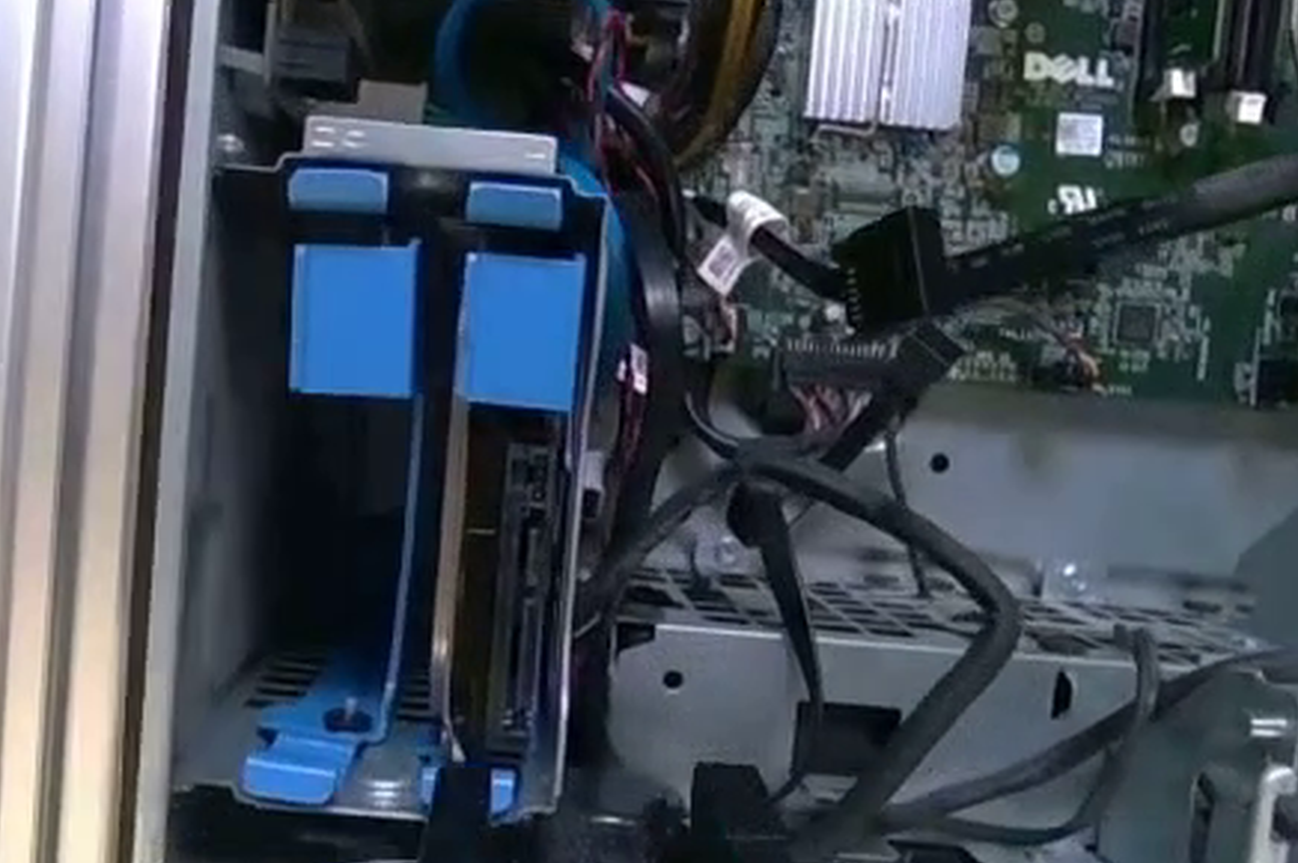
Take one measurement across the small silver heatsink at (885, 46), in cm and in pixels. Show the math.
Real size: about 4.3 cm
Endpoints: (810, 41), (964, 53)
Apparent size = sqrt((964 - 810)^2 + (53 - 41)^2) = 154 px
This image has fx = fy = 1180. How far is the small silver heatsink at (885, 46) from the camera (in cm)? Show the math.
Distance from the camera = focal length * real size / apparent size = 1180 * 4.3 / 154 = 32.9 cm
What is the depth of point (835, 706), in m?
0.268
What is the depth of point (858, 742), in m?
0.269
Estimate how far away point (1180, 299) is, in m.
0.340
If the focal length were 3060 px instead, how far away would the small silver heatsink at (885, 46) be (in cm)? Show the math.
Distance from the camera = focal length * real size / apparent size = 3060 * 4.3 / 154 = 85.4 cm
